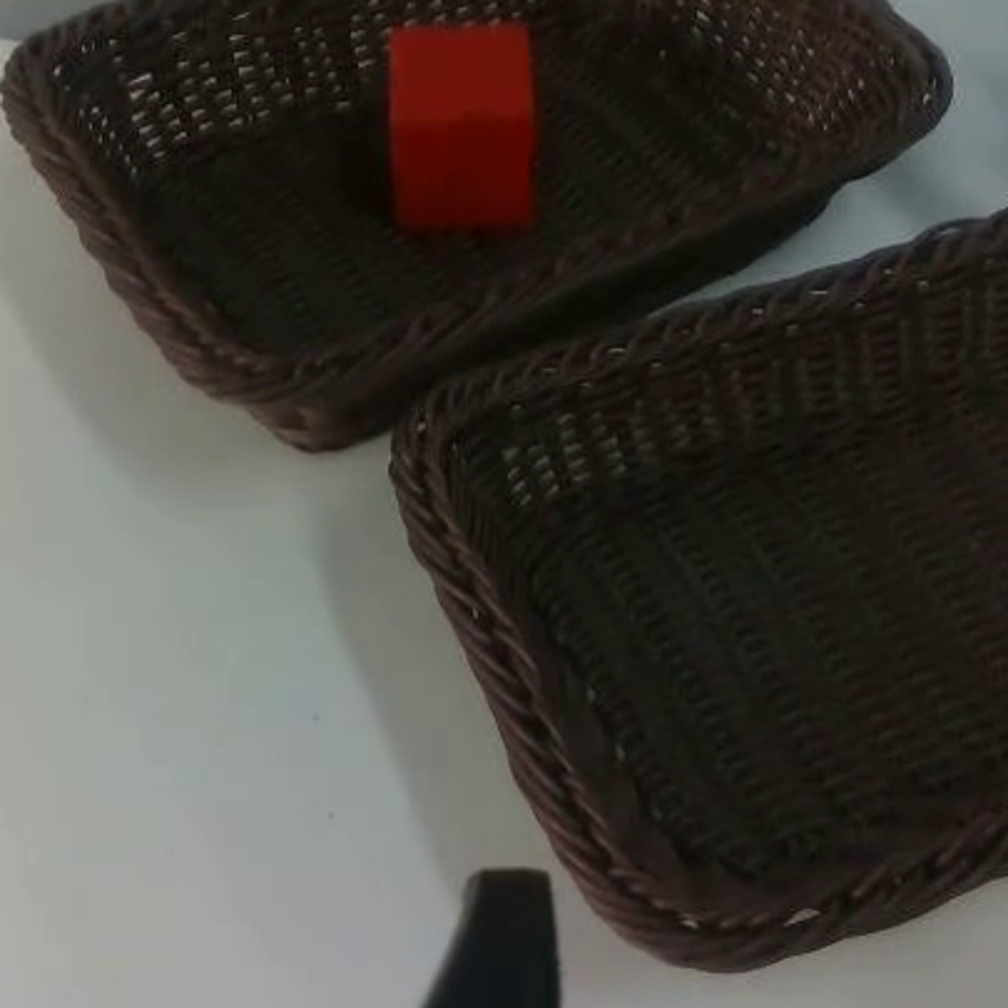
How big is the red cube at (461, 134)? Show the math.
Physical size ≈ 6.9 cm
Endpoints: (461, 26), (461, 230)
Apparent size = 230 − 26 = 204 px
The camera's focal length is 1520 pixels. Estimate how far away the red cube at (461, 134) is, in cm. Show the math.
Depth = focal length × physical size ÷ apparent size = 1520 × 6.9 ÷ 204 = 51.4 cm
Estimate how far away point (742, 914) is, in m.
0.363
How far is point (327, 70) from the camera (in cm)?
57.9
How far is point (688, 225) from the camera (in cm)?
48.6
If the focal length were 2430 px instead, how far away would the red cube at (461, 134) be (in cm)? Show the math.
Depth = focal length × physical size ÷ apparent size = 2430 × 6.9 ÷ 204 = 82.2 cm
